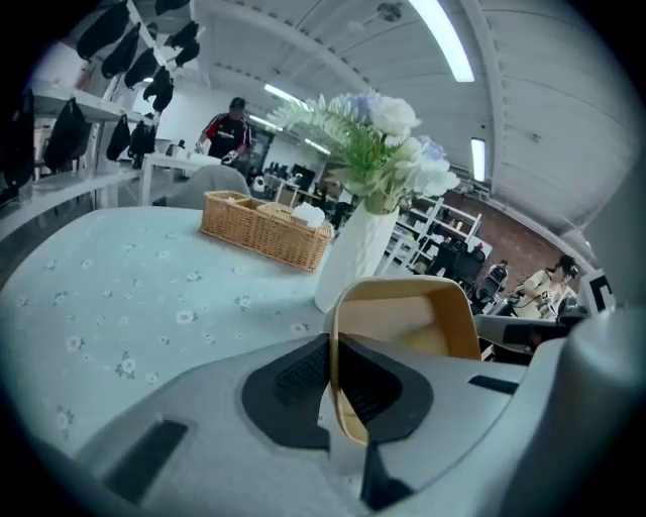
the depth at the white vase? Answer in cm.
20.7 centimetres
Along the viewing direction, how far away is the basket @ (x=264, y=228)? Answer in cm.
30.4 centimetres
